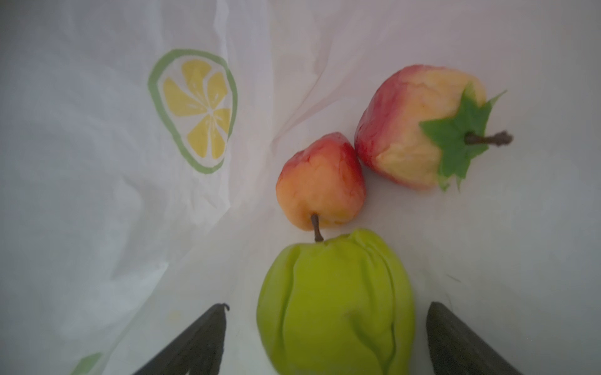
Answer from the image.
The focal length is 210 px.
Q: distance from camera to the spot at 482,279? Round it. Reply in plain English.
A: In camera coordinates, the spot at 482,279 has a depth of 9 cm.
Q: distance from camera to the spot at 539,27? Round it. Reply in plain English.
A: In camera coordinates, the spot at 539,27 has a depth of 11 cm.
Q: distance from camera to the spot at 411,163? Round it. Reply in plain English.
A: In camera coordinates, the spot at 411,163 has a depth of 9 cm.
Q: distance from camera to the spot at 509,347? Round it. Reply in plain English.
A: In camera coordinates, the spot at 509,347 has a depth of 8 cm.
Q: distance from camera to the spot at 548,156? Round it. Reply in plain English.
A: In camera coordinates, the spot at 548,156 has a depth of 9 cm.
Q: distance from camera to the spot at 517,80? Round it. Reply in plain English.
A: In camera coordinates, the spot at 517,80 has a depth of 11 cm.
